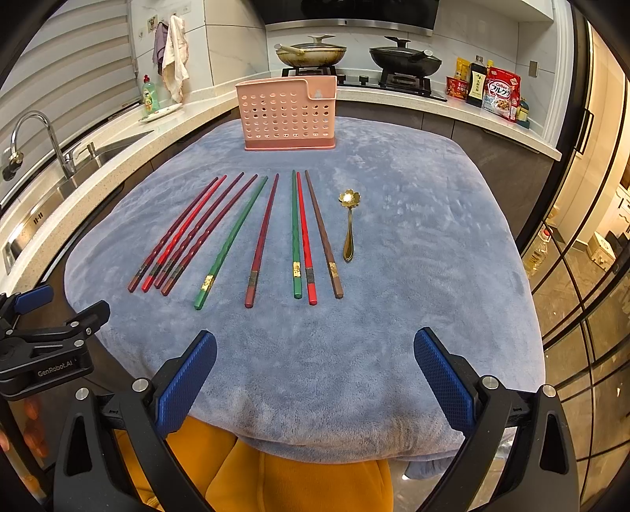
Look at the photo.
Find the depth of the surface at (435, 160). It's about 0.421 m away.
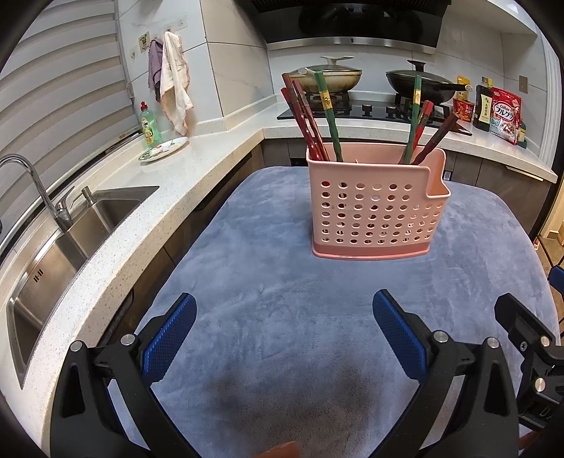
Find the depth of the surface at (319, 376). It's about 0.182 m away.
